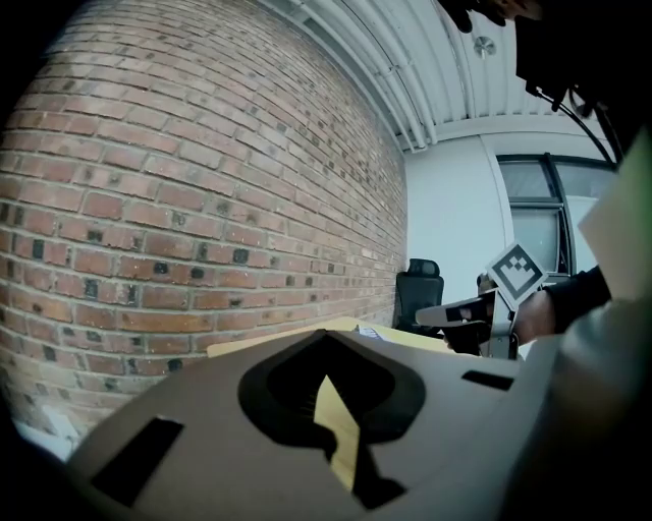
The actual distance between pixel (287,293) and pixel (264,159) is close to 443 mm.
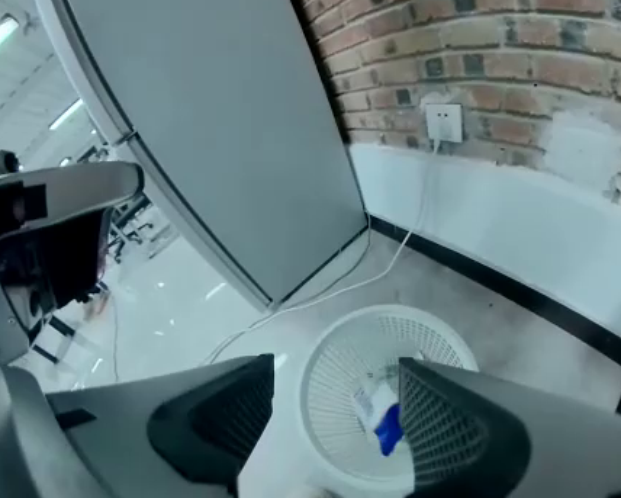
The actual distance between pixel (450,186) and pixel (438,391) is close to 571 mm.
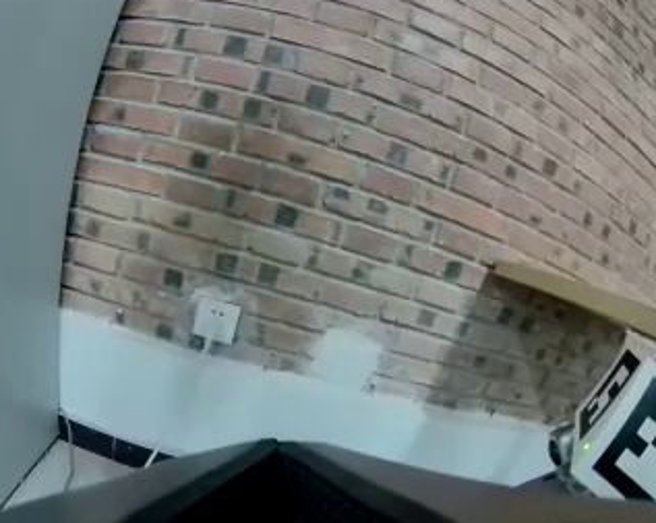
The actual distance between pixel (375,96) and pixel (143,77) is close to 452 mm.
